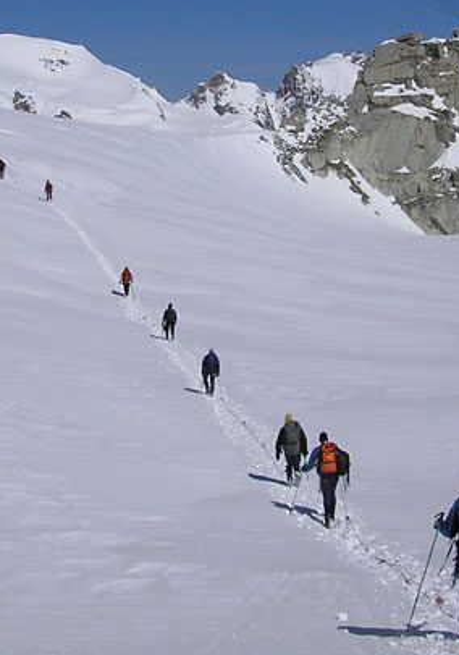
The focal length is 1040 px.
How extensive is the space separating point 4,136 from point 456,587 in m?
47.5

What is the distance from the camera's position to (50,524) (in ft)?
37.6

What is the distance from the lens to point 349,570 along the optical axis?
10.7 meters

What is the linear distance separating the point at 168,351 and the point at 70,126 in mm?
43942

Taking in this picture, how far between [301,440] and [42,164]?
1527 inches

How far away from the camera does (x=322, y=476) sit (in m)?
13.2

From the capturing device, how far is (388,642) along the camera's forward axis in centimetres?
778

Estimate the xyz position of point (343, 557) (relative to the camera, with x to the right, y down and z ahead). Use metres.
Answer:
(1.25, 2.52, 11.40)

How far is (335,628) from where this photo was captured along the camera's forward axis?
8280 millimetres

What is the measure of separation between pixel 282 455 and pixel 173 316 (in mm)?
8884

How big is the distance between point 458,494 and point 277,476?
2.76m

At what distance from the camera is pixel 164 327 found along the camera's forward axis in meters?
26.0

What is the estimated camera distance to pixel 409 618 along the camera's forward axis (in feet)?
28.3

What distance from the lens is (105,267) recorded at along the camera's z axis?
3491 cm

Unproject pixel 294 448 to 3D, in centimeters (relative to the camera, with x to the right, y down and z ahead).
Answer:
(95, 176, 1508)

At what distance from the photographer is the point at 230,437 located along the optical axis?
1787 centimetres

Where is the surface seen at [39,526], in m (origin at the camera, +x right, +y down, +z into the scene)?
(-2.07, 2.16, 11.37)
